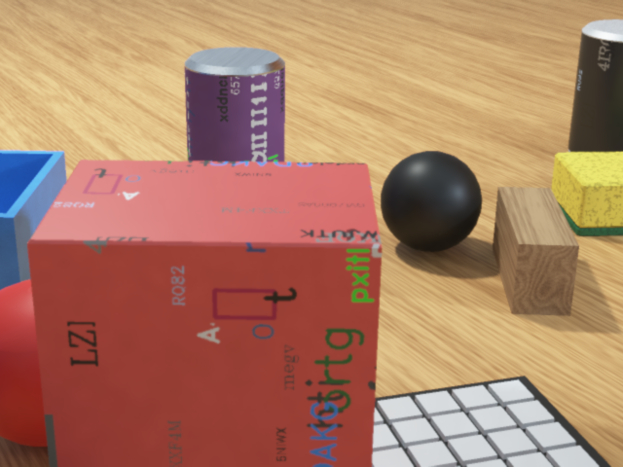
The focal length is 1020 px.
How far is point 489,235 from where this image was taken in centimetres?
70.8

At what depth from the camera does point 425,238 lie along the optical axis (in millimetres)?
653

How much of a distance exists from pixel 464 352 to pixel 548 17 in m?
0.99

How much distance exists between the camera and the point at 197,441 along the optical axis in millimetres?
276

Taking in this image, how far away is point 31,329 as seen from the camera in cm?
43.3

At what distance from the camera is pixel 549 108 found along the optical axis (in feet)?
3.31

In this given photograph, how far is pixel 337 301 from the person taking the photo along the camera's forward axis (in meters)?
0.26

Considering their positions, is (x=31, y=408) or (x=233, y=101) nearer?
(x=31, y=408)

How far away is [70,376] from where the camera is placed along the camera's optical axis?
268mm

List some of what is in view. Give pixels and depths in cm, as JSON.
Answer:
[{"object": "block", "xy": [534, 251], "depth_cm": 58.4}, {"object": "can", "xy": [621, 87], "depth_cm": 81.4}, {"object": "ball", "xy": [431, 200], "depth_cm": 64.1}]

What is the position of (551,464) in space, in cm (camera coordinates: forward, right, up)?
(43.9, 10.3, -9.9)

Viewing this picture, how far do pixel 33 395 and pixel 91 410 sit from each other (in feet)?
0.56

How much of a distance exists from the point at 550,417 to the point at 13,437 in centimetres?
24.1

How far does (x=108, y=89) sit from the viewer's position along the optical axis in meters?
1.05

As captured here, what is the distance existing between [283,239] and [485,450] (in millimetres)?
224

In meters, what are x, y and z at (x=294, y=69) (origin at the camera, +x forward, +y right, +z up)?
(1.145, -0.019, 0.184)
